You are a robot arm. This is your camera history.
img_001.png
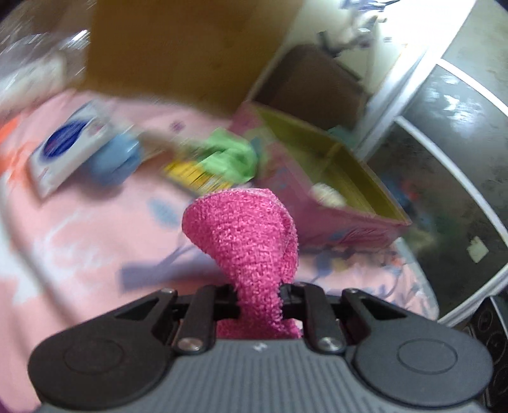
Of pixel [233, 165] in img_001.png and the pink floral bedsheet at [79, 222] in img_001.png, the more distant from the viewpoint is pixel [233, 165] in img_001.png.
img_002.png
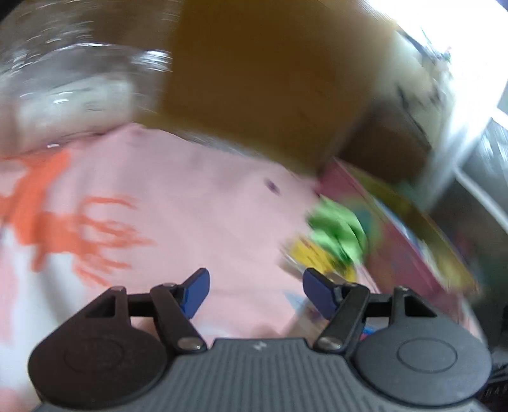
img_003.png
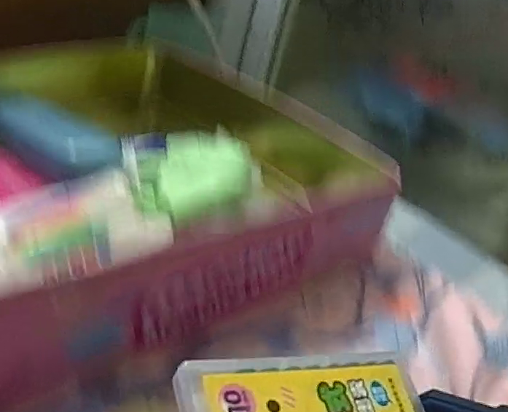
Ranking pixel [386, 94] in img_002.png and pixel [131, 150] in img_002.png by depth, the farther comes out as pixel [386, 94] in img_002.png.
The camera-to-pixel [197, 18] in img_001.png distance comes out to 301 millimetres.
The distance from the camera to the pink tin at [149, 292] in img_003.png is 230 millimetres.
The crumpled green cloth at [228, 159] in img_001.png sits 322 millimetres from the camera.
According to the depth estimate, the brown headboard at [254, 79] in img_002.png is 332 millimetres from the camera.
